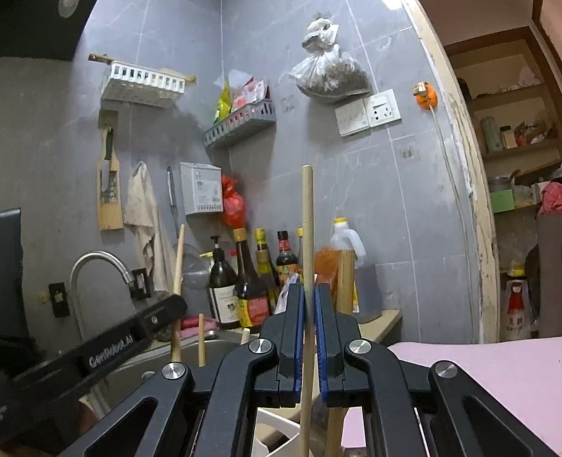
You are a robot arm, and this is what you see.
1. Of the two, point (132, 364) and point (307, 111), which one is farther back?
Point (307, 111)
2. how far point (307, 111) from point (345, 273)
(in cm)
Around 74.5 centimetres
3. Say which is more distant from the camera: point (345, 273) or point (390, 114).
Point (390, 114)
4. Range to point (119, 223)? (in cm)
Around 66.0 centimetres
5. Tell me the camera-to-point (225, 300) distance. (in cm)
Around 73.2 centimetres
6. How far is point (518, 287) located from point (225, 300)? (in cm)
Around 146.6 centimetres
